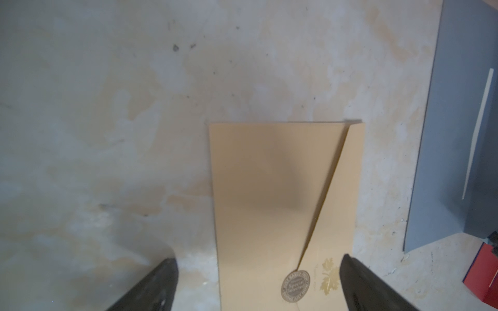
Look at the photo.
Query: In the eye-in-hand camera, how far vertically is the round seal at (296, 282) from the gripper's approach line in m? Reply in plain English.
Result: Around 0.043 meters down, I think.
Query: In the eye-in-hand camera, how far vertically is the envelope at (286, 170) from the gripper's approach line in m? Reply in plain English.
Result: Around 0.036 meters up, I think.
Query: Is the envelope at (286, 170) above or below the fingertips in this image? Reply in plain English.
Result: The envelope at (286, 170) appears above the fingertips in the image.
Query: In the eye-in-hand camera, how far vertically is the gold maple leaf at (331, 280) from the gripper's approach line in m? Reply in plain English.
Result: Around 0.055 meters down, I think.
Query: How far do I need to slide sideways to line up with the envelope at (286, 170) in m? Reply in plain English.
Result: About 0.020 meters right.
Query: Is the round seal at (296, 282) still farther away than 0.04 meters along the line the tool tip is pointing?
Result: Nope.
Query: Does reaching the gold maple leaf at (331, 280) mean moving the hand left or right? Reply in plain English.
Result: Hmm, right.
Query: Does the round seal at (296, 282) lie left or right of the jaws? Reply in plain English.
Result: Right, I think.
